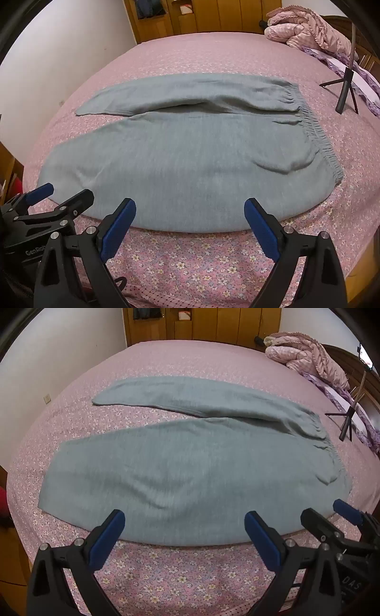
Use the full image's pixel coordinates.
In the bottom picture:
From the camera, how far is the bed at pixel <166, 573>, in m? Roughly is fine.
Estimated at 0.13 m.

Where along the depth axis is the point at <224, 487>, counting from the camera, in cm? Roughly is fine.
Roughly 18 cm from the viewpoint.

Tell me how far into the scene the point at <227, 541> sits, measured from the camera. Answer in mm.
I'd estimate 150 mm.

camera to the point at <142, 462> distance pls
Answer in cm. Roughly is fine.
20 cm, roughly.

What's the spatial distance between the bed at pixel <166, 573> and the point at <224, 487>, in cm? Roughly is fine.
Roughly 13 cm.

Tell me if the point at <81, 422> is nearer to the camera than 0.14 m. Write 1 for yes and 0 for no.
0

